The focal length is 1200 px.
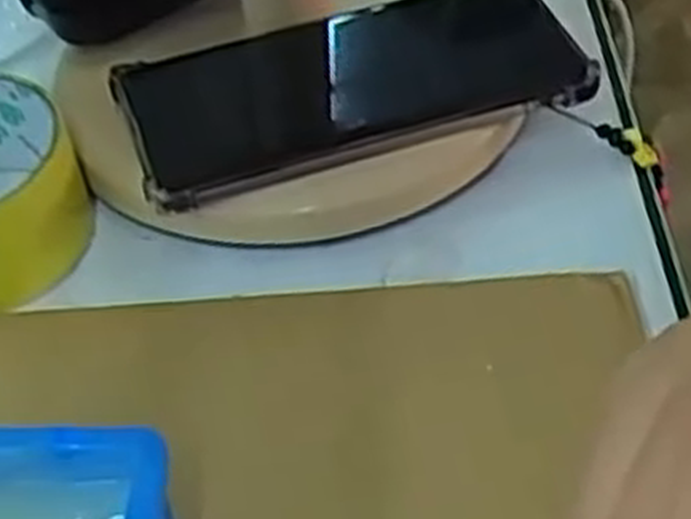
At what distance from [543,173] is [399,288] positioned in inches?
2.95

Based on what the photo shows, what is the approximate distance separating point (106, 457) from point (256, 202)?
5.11 inches

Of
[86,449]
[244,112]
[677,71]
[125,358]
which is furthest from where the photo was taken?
[677,71]

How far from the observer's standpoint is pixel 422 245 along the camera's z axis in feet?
1.369

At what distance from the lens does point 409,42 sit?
47.9cm

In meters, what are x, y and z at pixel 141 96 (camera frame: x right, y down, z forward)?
(-0.080, -0.063, 0.465)

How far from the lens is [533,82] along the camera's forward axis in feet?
1.672

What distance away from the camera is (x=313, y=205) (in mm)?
415

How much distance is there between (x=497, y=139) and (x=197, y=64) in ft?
0.394

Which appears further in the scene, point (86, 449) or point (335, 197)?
point (335, 197)

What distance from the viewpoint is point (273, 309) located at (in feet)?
1.333

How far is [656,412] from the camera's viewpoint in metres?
0.223

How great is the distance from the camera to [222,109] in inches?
18.96

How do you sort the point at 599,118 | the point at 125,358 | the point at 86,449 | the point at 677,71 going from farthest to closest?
the point at 677,71 > the point at 599,118 > the point at 125,358 > the point at 86,449

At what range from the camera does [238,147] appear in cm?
49.6

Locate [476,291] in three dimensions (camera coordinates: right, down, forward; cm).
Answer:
(4.4, 1.1, 40.2)

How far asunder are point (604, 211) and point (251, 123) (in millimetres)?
151

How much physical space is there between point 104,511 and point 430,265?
0.152m

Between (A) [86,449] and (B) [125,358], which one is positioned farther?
(B) [125,358]

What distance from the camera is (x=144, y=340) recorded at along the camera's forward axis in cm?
40.4

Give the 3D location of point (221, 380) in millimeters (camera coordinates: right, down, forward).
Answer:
(-41, 40, 390)

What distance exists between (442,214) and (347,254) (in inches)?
1.48

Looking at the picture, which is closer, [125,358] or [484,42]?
[125,358]
